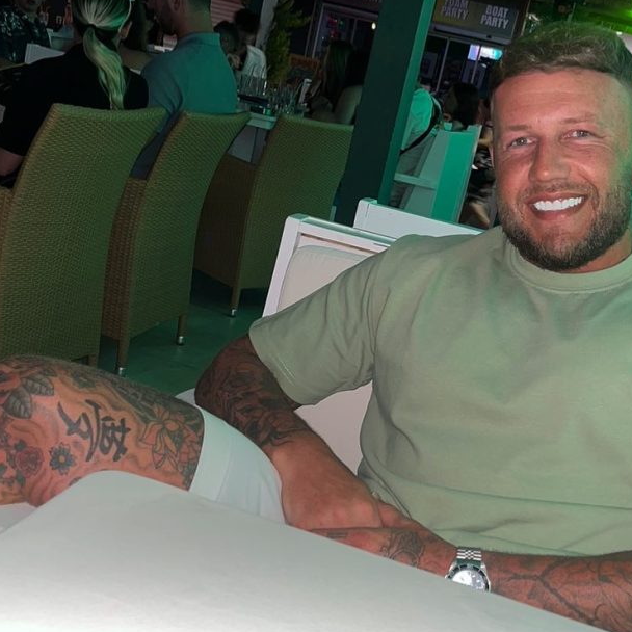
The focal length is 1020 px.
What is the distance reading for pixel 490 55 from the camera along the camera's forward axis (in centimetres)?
1771

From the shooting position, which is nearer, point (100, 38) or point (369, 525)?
point (369, 525)

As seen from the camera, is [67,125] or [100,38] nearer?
[67,125]

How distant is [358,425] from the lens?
1.99m

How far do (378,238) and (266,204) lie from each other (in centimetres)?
256

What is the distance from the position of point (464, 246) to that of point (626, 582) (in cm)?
60

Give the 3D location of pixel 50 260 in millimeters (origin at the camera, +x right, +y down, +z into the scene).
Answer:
(-762, -161, 2962)

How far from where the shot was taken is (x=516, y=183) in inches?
64.1

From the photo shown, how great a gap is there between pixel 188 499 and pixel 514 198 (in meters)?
0.91

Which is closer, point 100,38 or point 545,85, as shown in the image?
point 545,85

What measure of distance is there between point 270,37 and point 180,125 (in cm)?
823

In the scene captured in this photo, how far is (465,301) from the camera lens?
1580mm

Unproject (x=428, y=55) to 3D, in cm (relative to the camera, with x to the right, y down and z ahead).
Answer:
(199, -459, 1776)

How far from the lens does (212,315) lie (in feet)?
15.0

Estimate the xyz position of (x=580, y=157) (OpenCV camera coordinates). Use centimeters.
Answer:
(42, -25, 160)

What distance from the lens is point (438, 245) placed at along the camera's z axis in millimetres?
1706

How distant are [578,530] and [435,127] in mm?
5289

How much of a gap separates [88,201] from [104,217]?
0.45ft

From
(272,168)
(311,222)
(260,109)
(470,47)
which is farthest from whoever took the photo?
(470,47)

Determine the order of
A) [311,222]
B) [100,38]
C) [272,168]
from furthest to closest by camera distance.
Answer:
[272,168] → [100,38] → [311,222]

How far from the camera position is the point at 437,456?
1525mm

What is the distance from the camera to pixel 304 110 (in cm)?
655

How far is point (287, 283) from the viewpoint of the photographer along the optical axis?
2.01 meters
